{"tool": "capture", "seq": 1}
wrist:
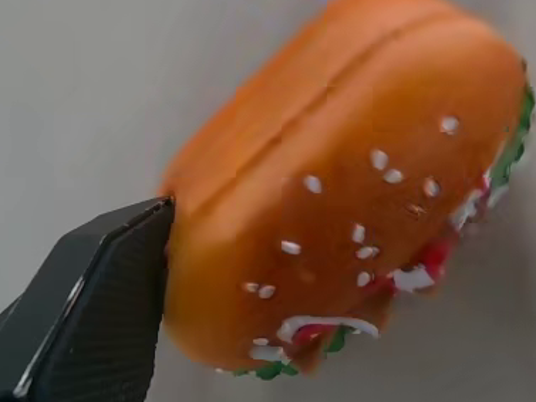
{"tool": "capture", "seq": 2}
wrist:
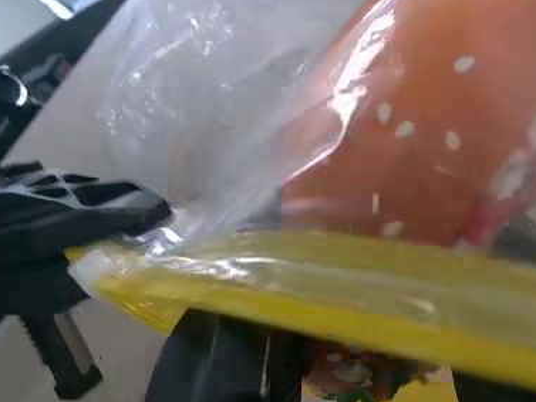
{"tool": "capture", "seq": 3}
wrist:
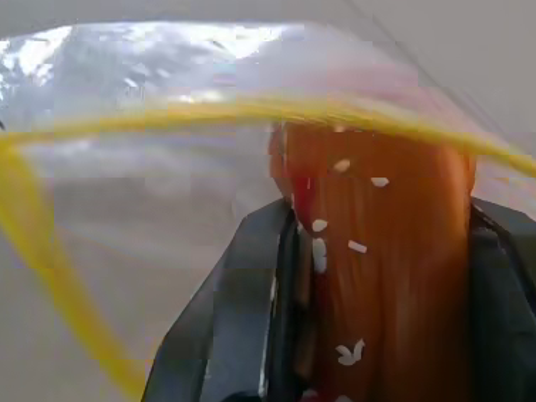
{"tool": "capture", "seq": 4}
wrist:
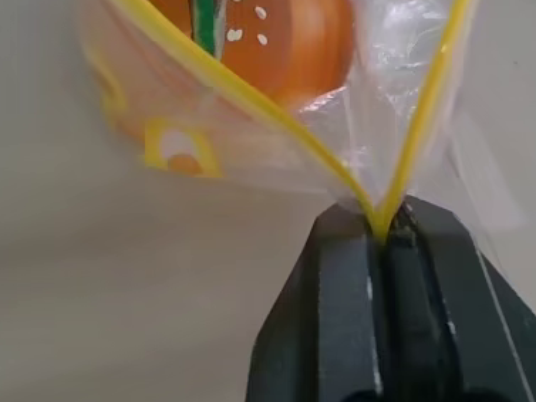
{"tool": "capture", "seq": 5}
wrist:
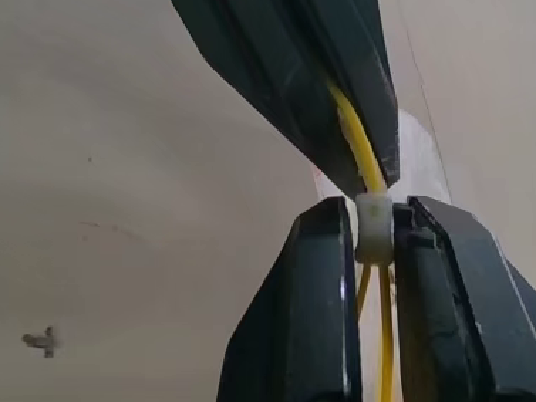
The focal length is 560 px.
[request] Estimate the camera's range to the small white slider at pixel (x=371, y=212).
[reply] About 93 millimetres.
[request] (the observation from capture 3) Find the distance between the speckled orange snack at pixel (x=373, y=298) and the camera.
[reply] About 73 millimetres.
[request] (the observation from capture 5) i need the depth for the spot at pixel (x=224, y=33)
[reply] About 106 millimetres.
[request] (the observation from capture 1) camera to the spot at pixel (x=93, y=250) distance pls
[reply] About 76 millimetres.
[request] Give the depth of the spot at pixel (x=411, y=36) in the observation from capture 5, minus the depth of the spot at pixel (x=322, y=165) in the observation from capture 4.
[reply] 281 millimetres.
